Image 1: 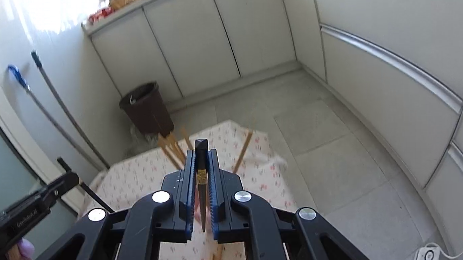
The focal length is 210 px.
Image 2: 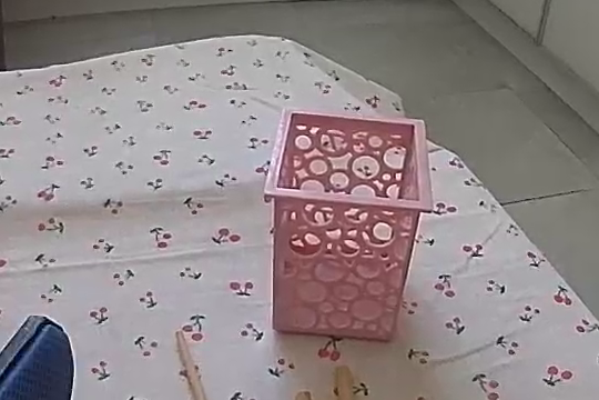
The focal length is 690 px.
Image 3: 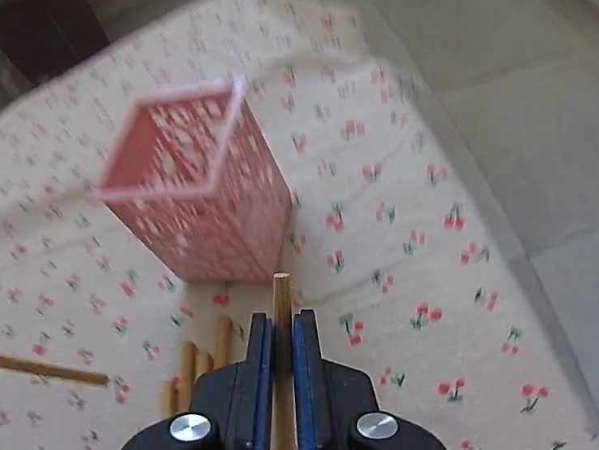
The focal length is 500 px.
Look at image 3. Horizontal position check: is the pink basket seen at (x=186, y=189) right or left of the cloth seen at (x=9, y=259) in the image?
right
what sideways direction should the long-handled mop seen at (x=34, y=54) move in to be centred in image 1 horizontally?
right
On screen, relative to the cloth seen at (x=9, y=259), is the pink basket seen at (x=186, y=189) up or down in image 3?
up
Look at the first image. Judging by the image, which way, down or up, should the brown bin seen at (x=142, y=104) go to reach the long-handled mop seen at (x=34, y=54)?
up
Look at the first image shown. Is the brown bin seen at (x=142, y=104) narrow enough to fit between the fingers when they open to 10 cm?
nope
